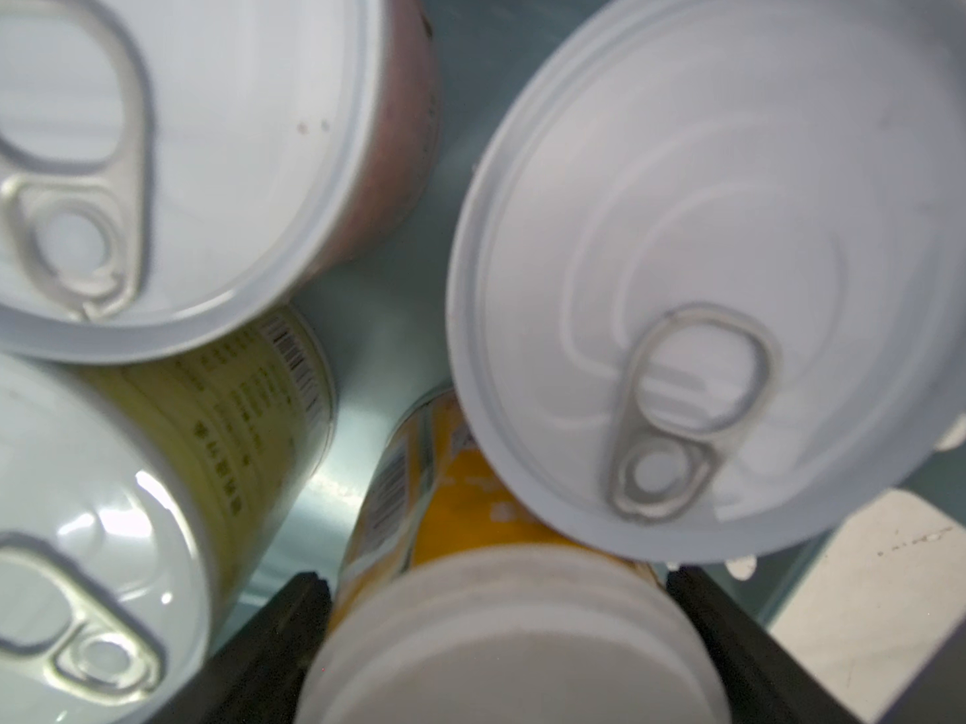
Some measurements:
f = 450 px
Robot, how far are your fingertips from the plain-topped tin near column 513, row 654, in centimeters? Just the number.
4.3
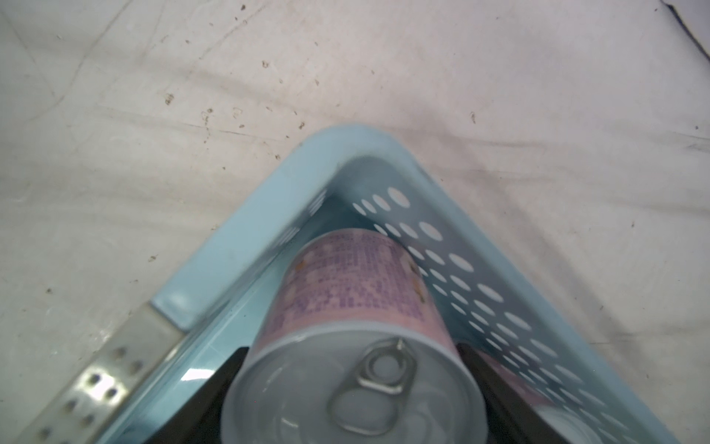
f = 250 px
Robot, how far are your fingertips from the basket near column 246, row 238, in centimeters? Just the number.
6.4
